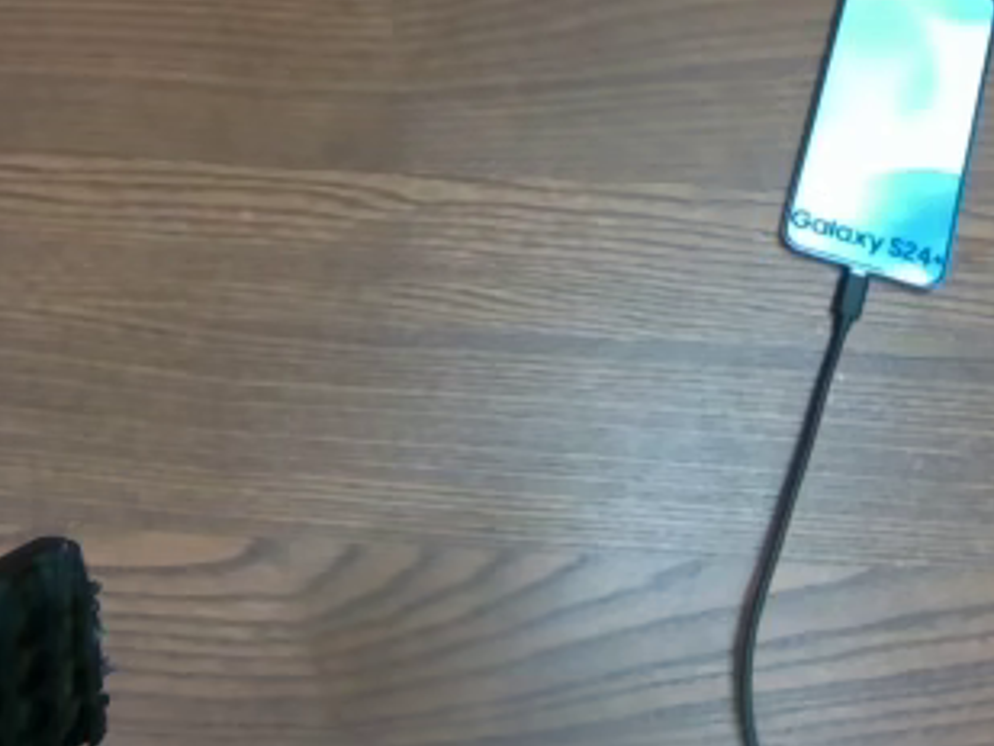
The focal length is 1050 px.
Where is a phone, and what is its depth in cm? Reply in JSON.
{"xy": [873, 207], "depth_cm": 47.6}
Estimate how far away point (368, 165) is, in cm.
47.8
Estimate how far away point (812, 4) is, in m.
0.52
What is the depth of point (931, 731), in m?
0.42
